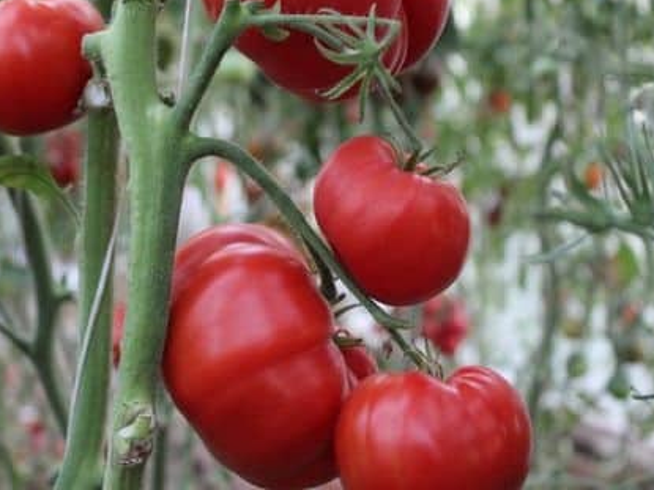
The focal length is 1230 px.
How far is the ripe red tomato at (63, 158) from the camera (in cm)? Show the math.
Edge pixels: (63, 129), (63, 187)
True size ≈ 8.8 cm
Apparent size = 187 − 129 = 58 px
Distance = focal length × true size / apparent size = 1230 × 8.8 / 58 = 186.6 cm
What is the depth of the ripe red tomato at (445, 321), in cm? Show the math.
Edge pixels: (447, 294), (447, 356)
True size ≈ 8.5 cm
Apparent size = 356 − 294 = 62 px
Distance = focal length × true size / apparent size = 1230 × 8.5 / 62 = 168.6 cm
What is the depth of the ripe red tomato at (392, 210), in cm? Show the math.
Edge pixels: (316, 176), (460, 273)
True size ≈ 6.4 cm
Apparent size = √((460 − 316)² + (273 − 176)²) = 174 px
Distance = focal length × true size / apparent size = 1230 × 6.4 / 174 = 45.2 cm
